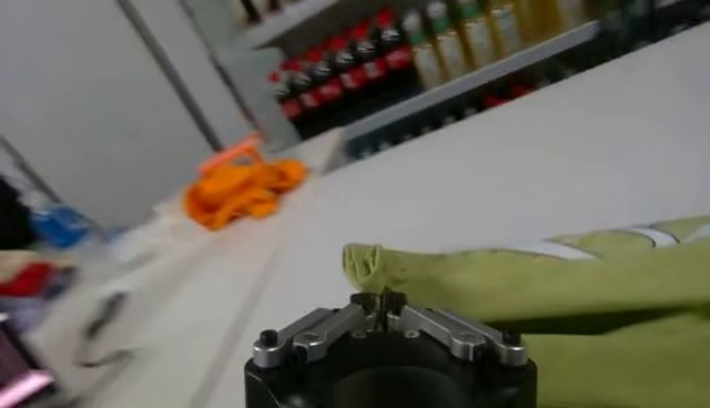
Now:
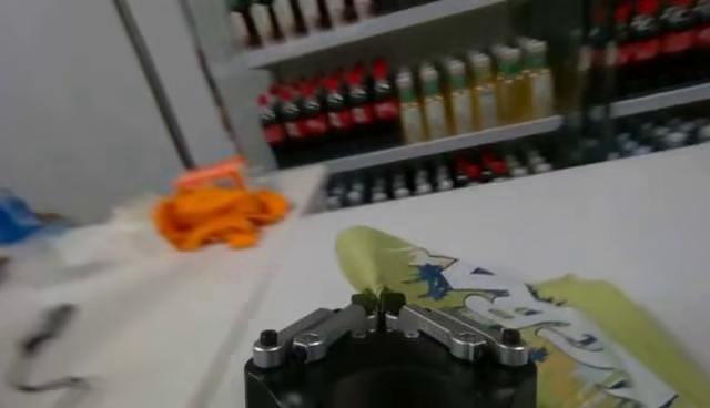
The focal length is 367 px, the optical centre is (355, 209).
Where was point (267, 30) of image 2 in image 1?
[264, 4]
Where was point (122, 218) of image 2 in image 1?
[165, 215]
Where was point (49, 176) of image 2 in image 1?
[109, 194]
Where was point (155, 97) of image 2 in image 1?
[182, 99]
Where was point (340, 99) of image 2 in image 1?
[349, 58]
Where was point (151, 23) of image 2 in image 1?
[163, 29]
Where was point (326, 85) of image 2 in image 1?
[334, 48]
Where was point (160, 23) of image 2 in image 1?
[171, 27]
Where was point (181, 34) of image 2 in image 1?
[192, 33]
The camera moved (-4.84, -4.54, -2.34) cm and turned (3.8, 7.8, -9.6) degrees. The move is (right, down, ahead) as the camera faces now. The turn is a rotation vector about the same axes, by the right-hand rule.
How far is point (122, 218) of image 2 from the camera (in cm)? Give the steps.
Same point in image 1: (165, 215)
Lens distortion: small
With the camera's turn undone = (165, 215) rotated by (-3.8, -7.8, 9.6) degrees = (96, 202)
Parallax in x = 96 − 122 = -26 px
Pixels from centre = 96 − 355 = -259 px
Depth = (focal length × move right − pixels from centre × move ahead) ÷ parallax = (367 × (-4.84) − (-259) × (-2.34)) ÷ (-26) = (-1776.28 − 606.06) ÷ (-26) = -2382.34 ÷ (-26) = 91.6 cm
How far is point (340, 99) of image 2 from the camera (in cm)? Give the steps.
Same point in image 1: (349, 58)
Lens distortion: small
With the camera's turn undone = (349, 58) rotated by (-3.8, -7.8, 9.6) degrees = (323, 82)
Parallax in x = 323 − 340 = -17 px
Pixels from centre = 323 − 355 = -32 px
Depth = (focal length × move right − pixels from centre × move ahead) ÷ parallax = (367 × (-4.84) − (-32) × (-2.34)) ÷ (-17) = (-1776.28 − 74.88) ÷ (-17) = -1851.16 ÷ (-17) = 108.9 cm
